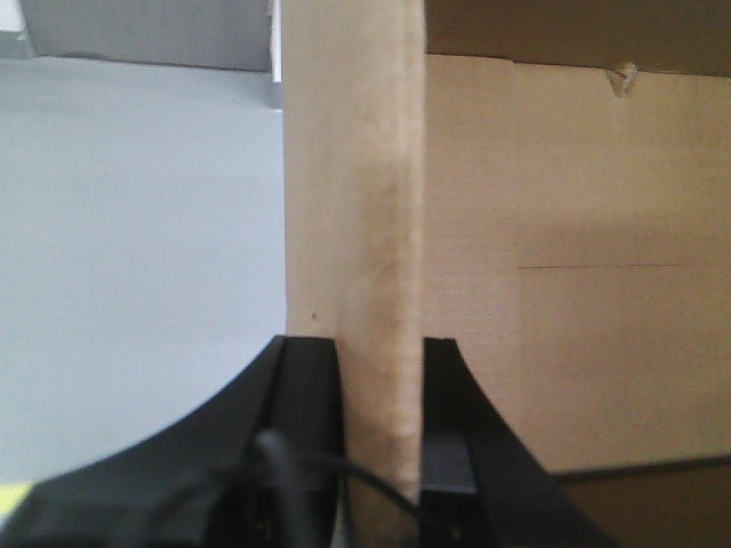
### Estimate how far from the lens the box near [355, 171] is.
Somewhere near 3.5 inches.

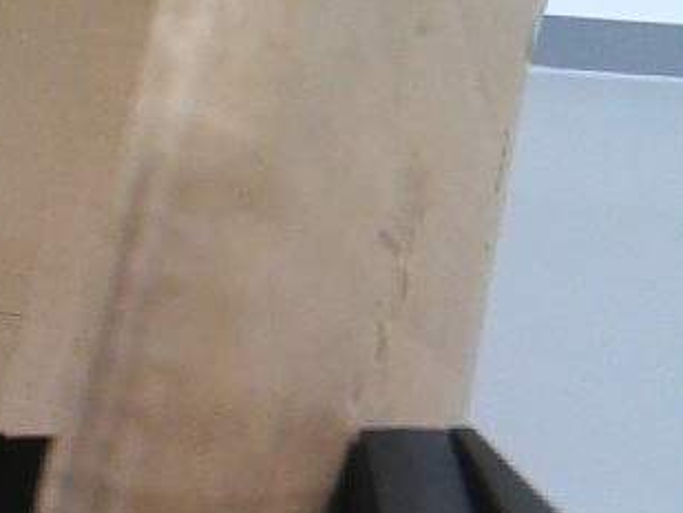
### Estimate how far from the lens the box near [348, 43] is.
Somewhere near 3.8 inches.

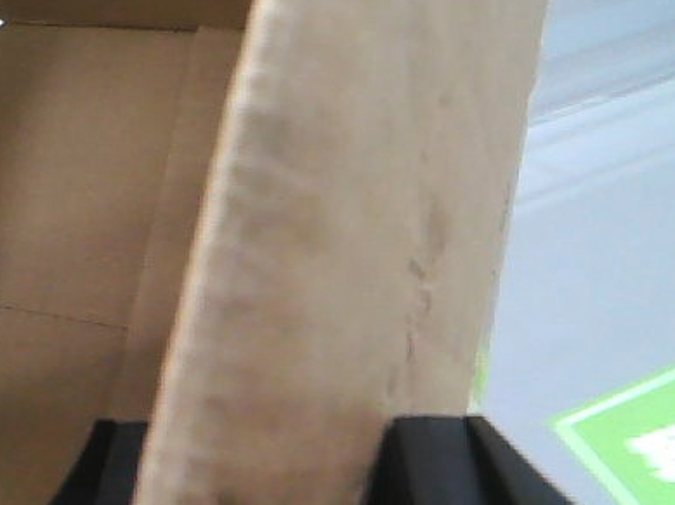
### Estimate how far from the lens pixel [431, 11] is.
Somewhere near 4.4 inches.

